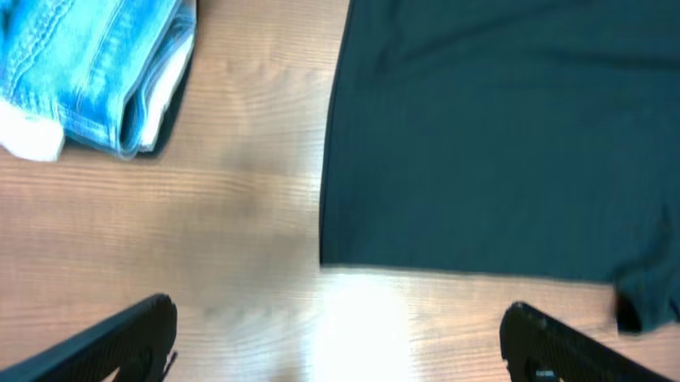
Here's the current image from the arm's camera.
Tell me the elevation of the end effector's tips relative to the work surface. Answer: 31.0 centimetres
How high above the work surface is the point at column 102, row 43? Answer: 11.9 centimetres
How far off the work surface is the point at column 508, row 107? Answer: 0.0 centimetres
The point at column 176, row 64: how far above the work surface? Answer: 5.3 centimetres
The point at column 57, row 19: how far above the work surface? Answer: 12.0 centimetres
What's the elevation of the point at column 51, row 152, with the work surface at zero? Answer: 4.3 centimetres
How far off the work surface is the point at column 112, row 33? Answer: 11.9 centimetres
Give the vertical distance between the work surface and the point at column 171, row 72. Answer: 5.6 centimetres
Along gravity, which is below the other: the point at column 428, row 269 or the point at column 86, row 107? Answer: The point at column 428, row 269
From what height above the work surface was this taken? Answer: 40.4 centimetres
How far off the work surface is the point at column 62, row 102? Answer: 11.4 centimetres
